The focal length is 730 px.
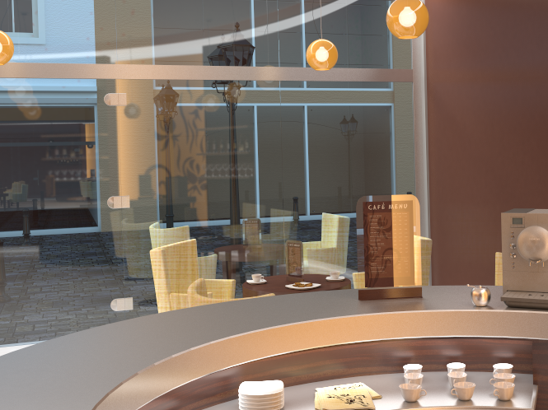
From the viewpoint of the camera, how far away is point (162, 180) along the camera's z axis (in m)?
7.34

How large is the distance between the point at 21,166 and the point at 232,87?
7.09 ft

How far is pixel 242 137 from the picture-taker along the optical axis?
7.53 m

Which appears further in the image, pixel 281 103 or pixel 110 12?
pixel 281 103

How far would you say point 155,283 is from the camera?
19.0 feet

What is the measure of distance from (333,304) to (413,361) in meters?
0.39

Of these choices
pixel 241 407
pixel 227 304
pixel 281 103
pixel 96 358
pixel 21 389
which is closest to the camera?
pixel 21 389

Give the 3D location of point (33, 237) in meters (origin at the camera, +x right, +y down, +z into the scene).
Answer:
(-2.25, 0.30, 7.04)

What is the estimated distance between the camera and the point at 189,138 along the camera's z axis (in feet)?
24.2

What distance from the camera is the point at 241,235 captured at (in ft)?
24.9

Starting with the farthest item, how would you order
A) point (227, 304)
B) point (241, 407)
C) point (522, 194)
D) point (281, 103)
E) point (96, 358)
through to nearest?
point (281, 103)
point (522, 194)
point (227, 304)
point (241, 407)
point (96, 358)

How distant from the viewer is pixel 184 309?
9.37 feet

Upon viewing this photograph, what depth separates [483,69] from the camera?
6.84 metres

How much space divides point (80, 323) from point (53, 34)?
9.08 ft

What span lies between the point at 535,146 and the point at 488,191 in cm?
90

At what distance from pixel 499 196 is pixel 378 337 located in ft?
14.5

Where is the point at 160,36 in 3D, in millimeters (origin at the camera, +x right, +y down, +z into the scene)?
(-1124, -1671, 7257)

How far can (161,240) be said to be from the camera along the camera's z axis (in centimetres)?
737

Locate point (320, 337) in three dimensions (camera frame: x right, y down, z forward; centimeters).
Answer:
(17, 47, 260)

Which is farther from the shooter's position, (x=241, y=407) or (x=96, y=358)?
(x=241, y=407)

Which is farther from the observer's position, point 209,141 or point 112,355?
point 209,141

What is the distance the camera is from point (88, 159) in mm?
7140

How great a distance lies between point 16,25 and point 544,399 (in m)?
5.94
